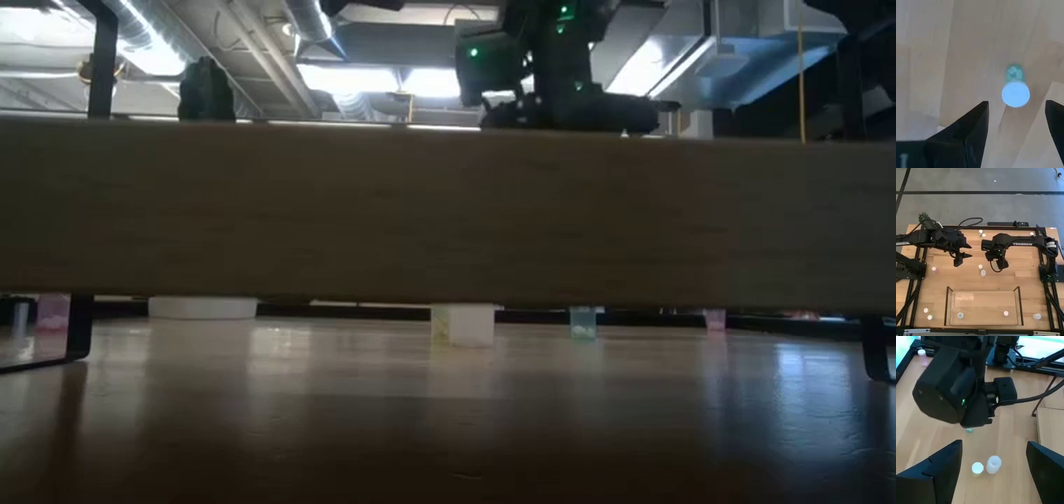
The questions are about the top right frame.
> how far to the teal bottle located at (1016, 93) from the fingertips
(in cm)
From the fingertips, the distance to the teal bottle located at (1016, 93) comes to 3.2cm.
